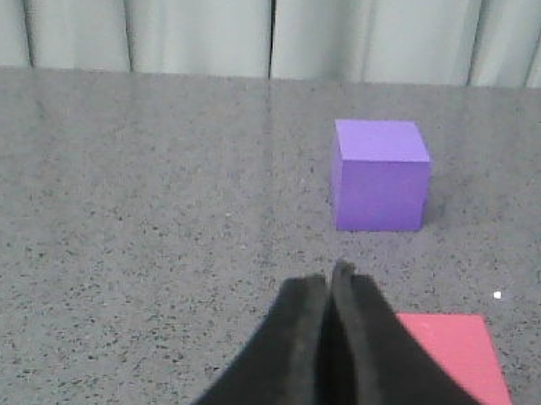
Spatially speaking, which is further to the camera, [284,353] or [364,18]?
[364,18]

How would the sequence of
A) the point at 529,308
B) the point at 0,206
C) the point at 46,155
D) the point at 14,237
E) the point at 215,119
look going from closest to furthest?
1. the point at 529,308
2. the point at 14,237
3. the point at 0,206
4. the point at 46,155
5. the point at 215,119

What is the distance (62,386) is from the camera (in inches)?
14.48

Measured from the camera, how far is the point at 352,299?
0.353 feet

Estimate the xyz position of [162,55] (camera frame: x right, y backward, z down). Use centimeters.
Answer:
(-11.2, -71.0, -15.3)

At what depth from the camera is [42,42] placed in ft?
2.319

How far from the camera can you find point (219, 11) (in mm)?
678

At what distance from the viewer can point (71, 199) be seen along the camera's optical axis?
51.0cm

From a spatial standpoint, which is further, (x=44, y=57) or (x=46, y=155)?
(x=44, y=57)

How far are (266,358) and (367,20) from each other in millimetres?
636

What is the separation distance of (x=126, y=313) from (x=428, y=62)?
0.429m

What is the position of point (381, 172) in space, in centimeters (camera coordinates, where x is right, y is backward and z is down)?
(7.5, -45.6, -2.1)

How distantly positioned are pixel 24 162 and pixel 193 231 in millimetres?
165

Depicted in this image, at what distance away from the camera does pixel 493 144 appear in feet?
1.961

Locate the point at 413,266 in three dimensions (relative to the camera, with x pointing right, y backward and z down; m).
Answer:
(0.095, -0.452, 0.043)

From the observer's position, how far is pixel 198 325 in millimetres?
404

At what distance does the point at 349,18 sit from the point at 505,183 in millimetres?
250

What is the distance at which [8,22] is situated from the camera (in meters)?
0.683

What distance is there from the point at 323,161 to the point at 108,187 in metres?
0.172

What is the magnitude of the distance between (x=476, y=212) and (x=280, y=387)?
1.486ft

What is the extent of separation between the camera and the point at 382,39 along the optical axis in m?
0.687

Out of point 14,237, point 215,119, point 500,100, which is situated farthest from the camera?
point 500,100

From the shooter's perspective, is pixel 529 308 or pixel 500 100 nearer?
pixel 529 308
